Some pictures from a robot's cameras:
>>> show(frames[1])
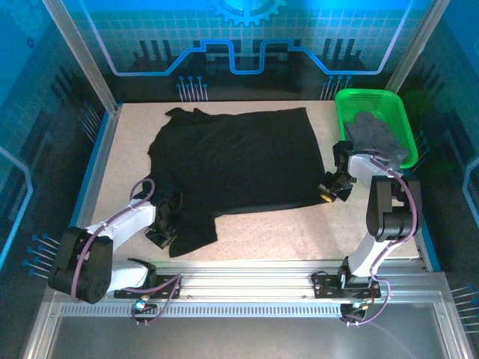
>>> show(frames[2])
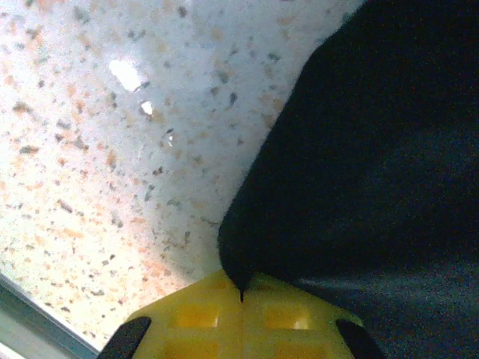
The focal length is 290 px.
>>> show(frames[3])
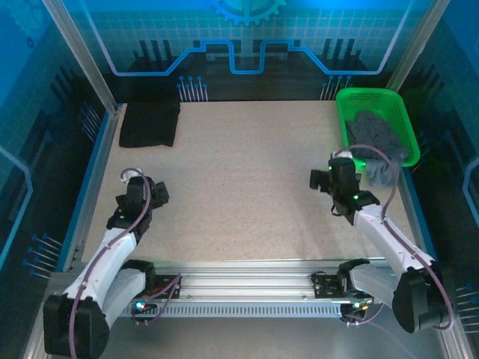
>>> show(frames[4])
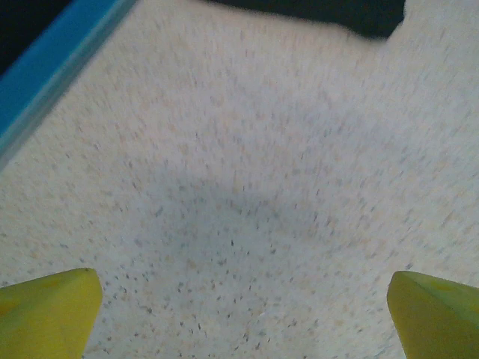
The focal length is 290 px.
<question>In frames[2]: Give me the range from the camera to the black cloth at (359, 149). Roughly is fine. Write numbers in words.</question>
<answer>Seven centimetres.</answer>
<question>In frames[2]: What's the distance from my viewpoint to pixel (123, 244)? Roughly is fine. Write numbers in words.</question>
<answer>Nine centimetres.</answer>
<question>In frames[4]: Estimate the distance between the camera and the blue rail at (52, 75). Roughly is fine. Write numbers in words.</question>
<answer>Twenty-seven centimetres.</answer>
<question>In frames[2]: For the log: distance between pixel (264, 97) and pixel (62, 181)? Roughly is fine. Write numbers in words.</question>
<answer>Six centimetres.</answer>
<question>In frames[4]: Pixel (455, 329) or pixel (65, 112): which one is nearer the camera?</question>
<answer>Pixel (455, 329).</answer>
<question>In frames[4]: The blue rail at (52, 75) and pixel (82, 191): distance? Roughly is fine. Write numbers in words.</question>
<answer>Thirteen centimetres.</answer>
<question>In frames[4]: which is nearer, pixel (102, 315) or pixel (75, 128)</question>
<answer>Pixel (102, 315).</answer>
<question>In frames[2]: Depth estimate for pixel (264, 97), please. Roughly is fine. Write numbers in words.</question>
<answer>Seven centimetres.</answer>
